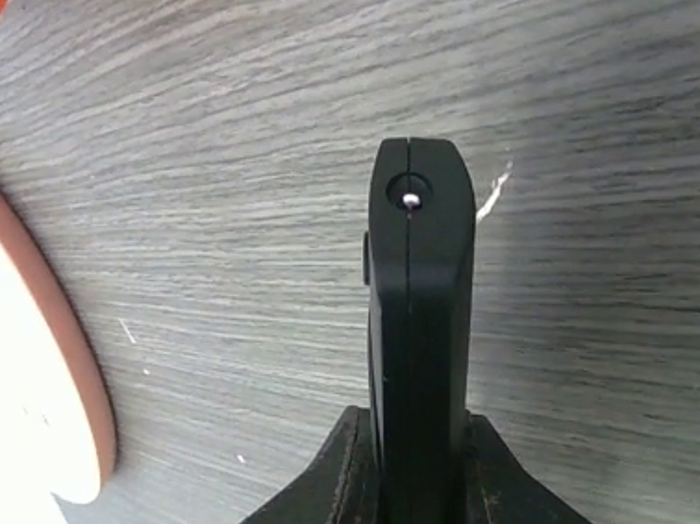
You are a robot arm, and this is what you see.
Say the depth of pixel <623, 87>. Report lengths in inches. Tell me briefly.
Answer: Looking through the camera, pixel <623, 87> is about 4.3 inches away.
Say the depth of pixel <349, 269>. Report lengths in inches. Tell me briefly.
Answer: Looking through the camera, pixel <349, 269> is about 6.9 inches away.
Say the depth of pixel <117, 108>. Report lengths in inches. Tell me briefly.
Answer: Looking through the camera, pixel <117, 108> is about 8.9 inches away.
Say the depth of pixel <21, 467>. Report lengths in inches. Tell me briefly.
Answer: Looking through the camera, pixel <21, 467> is about 19.2 inches away.
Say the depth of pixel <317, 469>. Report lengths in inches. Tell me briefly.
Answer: Looking through the camera, pixel <317, 469> is about 4.1 inches away.
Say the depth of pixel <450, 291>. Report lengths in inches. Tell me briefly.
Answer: Looking through the camera, pixel <450, 291> is about 3.5 inches away.
